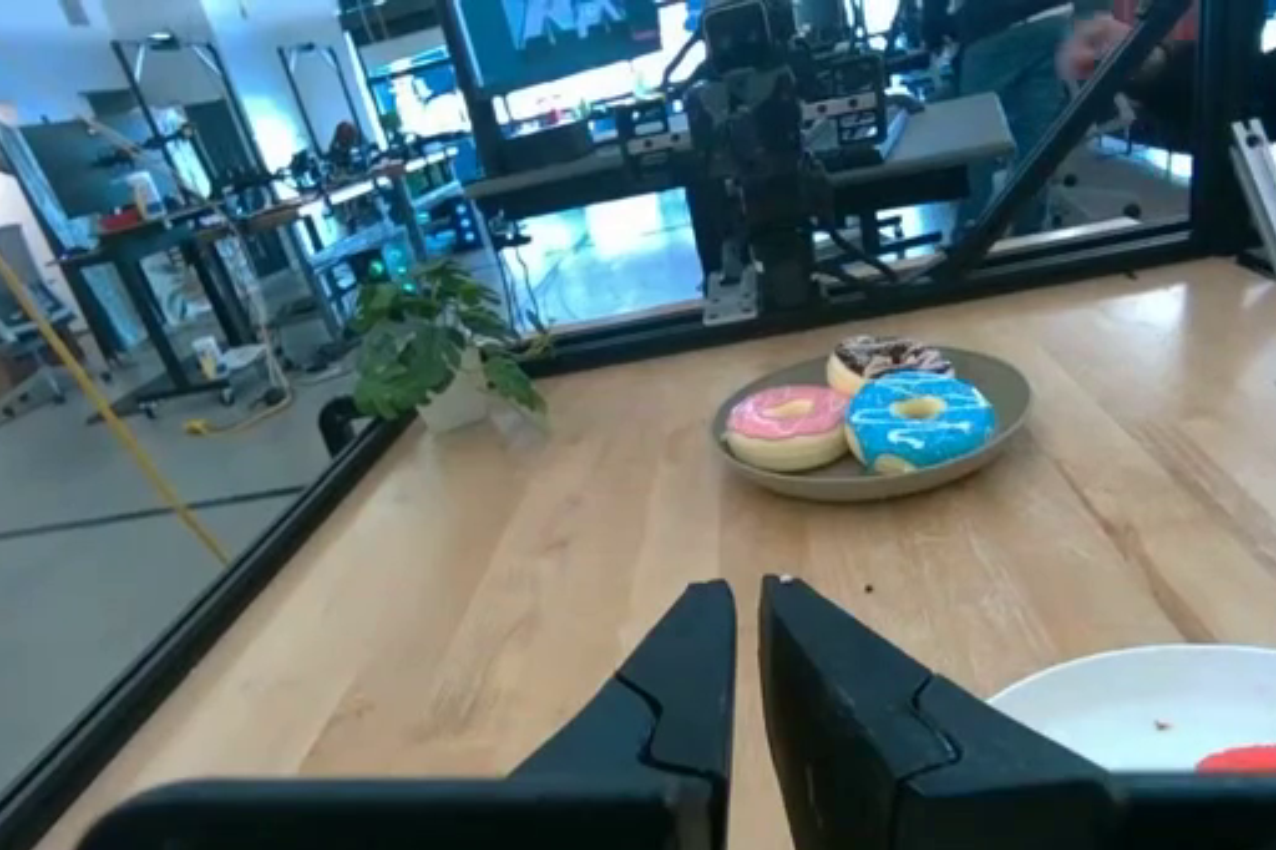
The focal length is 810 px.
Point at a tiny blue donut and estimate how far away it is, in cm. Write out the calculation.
Pixel: (918, 422)
Opposite edges: (849, 436), (986, 399)
Span in the image = √((986 − 849)² + (436 − 399)²) = 142 px
Real span ≈ 8.1 cm
Depth = focal length × real span ÷ span in the image = 810 × 8.1 ÷ 142 = 46.2 cm
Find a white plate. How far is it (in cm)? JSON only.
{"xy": [1145, 709], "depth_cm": 27.6}
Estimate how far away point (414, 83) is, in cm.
398.6
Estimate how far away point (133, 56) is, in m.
3.770
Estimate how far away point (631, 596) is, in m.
0.424
